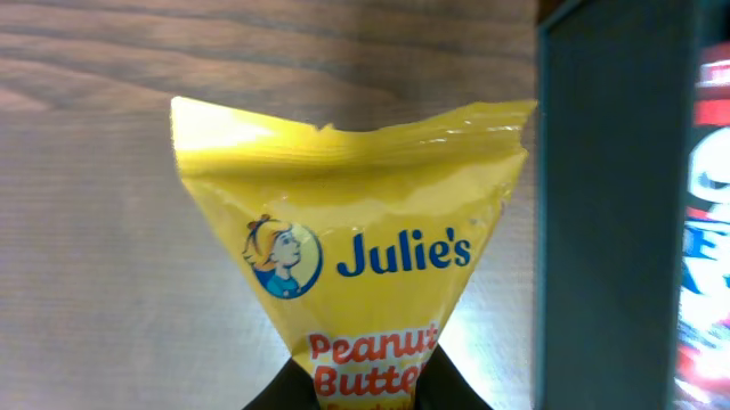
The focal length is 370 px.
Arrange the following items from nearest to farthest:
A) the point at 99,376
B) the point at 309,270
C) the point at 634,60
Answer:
1. the point at 309,270
2. the point at 634,60
3. the point at 99,376

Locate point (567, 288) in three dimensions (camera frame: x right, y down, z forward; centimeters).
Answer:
(8.0, 3.3, 14.8)

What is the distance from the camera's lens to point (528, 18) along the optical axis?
15.1 cm

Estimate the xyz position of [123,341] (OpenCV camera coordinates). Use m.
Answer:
(-0.123, 0.068, 0.184)

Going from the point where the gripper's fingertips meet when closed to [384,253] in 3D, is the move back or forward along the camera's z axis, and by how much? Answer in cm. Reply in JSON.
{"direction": "back", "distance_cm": 3.4}

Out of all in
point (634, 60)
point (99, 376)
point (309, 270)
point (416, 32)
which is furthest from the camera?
point (99, 376)

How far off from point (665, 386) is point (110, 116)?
22.8 cm

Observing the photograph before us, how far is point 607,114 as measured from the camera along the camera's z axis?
0.386ft

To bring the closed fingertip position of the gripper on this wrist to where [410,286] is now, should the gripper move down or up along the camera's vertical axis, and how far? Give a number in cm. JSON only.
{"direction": "up", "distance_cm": 2.0}

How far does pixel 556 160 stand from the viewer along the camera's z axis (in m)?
0.151

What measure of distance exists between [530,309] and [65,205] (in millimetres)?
225

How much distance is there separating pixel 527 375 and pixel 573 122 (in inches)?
4.69

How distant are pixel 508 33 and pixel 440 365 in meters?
0.139

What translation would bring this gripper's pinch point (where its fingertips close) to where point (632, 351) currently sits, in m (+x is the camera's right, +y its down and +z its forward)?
(0.082, 0.011, 0.017)

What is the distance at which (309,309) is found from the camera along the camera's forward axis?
6.1 cm

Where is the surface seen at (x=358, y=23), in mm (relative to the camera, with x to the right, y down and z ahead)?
(-4, -77, 155)

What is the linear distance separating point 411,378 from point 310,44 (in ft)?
0.457

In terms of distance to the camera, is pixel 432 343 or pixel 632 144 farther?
pixel 632 144

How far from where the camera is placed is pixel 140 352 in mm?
185

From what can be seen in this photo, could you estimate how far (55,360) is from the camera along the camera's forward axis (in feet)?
0.616

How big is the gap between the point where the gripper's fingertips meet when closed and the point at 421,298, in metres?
0.038

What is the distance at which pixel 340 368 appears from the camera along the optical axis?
62 mm

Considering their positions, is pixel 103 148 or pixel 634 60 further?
pixel 103 148

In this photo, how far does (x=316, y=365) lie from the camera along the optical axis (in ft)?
0.205

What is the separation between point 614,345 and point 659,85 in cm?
8.1

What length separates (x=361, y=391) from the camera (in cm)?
6.3

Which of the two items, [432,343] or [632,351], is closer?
[432,343]
